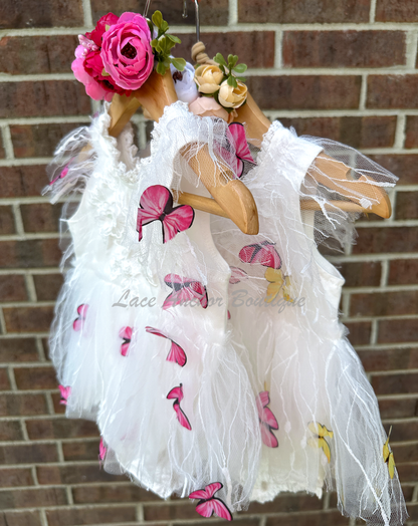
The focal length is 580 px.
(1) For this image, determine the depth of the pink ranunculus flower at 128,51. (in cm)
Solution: 64.4 cm
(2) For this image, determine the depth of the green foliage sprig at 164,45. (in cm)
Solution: 64.9 cm
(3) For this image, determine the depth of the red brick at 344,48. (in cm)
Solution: 88.2 cm
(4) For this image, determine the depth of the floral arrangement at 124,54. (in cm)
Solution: 64.2 cm
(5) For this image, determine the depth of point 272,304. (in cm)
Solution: 77.3 cm
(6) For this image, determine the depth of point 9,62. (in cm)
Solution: 87.5 cm
